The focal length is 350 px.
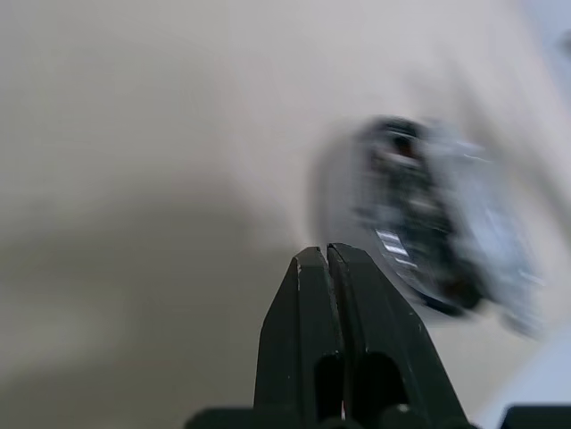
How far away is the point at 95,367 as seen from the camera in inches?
3.51

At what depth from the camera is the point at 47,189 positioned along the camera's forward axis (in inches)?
3.69

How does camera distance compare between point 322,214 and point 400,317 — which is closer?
point 400,317

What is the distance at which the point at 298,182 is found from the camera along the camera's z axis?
0.145 meters

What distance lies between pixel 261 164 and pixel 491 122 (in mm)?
250

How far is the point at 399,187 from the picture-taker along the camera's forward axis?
13.8 centimetres

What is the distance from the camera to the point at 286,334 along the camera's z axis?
6.5 cm

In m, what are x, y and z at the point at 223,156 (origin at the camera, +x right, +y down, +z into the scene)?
(-0.023, -0.022, 0.128)

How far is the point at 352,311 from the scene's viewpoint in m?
0.067

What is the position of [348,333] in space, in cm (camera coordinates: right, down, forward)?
(1.1, 2.2, 6.5)

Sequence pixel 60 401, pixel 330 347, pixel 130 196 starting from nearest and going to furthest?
pixel 330 347 → pixel 60 401 → pixel 130 196

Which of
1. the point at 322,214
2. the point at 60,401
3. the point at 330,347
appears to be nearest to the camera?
the point at 330,347

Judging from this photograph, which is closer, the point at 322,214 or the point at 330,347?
the point at 330,347

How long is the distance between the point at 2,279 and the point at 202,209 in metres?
0.055

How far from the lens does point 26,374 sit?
8.2cm

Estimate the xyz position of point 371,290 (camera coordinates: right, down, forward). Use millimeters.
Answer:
(18, 15, 73)

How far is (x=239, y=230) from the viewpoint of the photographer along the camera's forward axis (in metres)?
0.122

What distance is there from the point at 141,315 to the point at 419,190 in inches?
4.24

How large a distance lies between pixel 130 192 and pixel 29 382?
54 millimetres

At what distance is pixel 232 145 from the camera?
0.132m

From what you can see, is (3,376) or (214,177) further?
(214,177)
